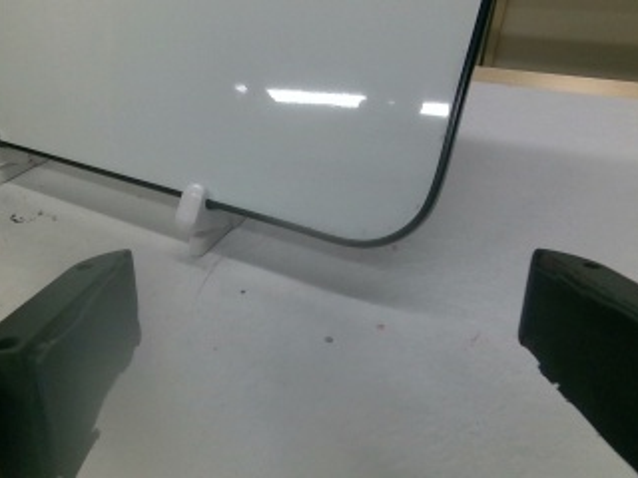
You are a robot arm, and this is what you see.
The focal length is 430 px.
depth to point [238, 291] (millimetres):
195
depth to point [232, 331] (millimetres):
178
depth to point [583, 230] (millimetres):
225
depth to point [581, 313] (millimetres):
83
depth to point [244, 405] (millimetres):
153
